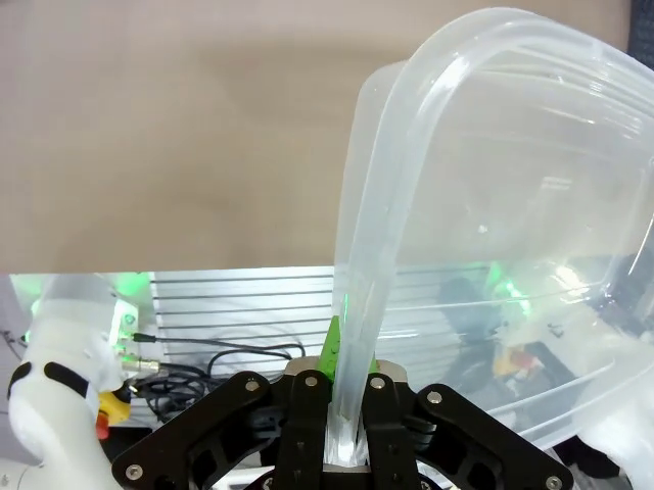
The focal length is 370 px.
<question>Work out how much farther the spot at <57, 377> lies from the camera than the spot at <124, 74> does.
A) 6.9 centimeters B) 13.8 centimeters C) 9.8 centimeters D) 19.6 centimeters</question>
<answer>A</answer>
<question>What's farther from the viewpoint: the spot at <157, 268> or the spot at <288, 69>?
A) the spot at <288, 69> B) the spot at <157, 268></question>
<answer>B</answer>
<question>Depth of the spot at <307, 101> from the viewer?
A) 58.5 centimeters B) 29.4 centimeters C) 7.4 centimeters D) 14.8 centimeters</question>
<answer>B</answer>
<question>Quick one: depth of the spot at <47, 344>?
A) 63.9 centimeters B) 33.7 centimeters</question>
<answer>B</answer>
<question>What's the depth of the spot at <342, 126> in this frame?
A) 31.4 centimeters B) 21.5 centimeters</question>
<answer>A</answer>
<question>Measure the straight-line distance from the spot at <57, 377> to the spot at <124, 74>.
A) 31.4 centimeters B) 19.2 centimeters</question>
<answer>A</answer>
